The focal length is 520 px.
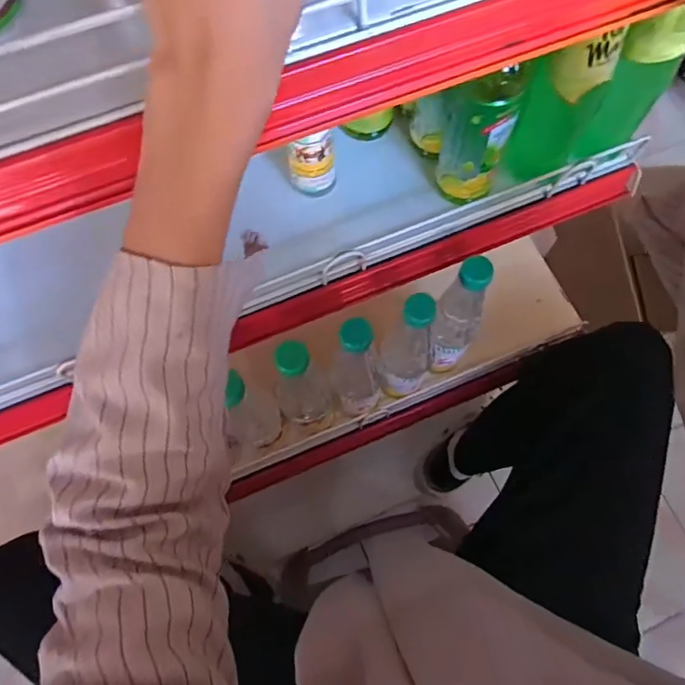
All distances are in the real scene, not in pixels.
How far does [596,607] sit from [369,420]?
1.028 feet

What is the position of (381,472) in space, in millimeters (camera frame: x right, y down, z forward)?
(81, 272, 1094)

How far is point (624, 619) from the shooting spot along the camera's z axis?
50.7 centimetres

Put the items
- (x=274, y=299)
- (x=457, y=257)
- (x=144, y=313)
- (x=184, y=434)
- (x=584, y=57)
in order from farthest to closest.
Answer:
(x=457, y=257)
(x=274, y=299)
(x=584, y=57)
(x=184, y=434)
(x=144, y=313)

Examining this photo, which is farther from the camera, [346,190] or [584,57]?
[346,190]

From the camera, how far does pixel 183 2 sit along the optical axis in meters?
0.183

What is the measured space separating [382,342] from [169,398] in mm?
362

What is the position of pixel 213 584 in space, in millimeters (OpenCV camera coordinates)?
(-65, 123, 264)

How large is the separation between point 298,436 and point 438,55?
46.1cm

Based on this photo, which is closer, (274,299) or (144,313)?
(144,313)

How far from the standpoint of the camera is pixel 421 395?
0.686m

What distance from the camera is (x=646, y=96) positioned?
0.454m

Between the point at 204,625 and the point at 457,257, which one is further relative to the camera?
the point at 457,257

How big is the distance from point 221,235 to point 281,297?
0.240 m

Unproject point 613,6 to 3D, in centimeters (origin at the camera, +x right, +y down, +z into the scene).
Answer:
(15.2, -18.8, 29.2)

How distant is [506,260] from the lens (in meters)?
0.738

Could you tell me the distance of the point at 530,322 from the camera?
74.1 cm

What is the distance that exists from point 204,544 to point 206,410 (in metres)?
0.079

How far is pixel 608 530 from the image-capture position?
1.725ft

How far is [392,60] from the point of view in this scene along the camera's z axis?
28.3 centimetres

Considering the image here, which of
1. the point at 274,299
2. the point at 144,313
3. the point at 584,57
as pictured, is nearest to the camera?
the point at 144,313

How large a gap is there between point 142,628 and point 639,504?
19.32 inches

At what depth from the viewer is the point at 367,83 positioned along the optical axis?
290 mm
